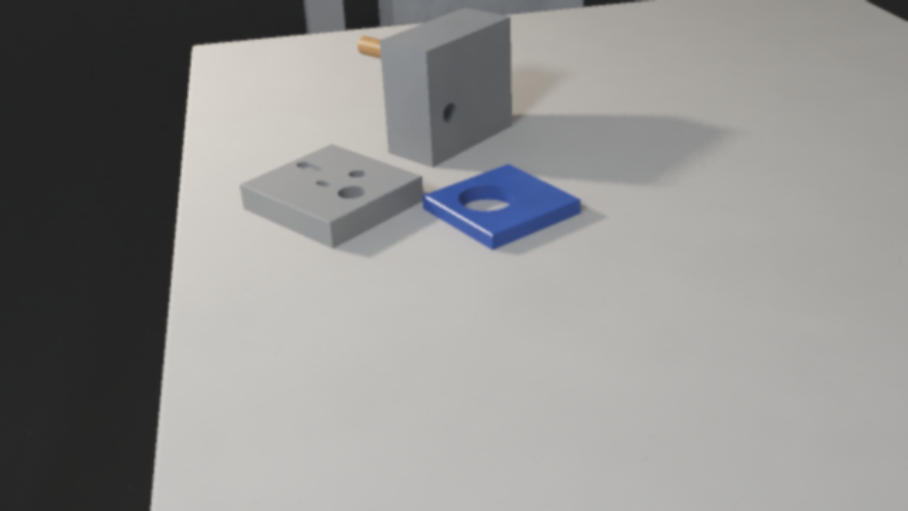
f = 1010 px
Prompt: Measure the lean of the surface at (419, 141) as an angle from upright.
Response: 0 deg.

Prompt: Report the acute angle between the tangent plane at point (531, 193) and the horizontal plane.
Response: 0 deg.

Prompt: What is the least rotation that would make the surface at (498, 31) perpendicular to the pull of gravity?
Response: 89 deg.

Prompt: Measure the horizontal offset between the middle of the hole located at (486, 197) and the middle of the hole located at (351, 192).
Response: 73 millimetres.

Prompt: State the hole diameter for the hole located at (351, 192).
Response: 16 millimetres.

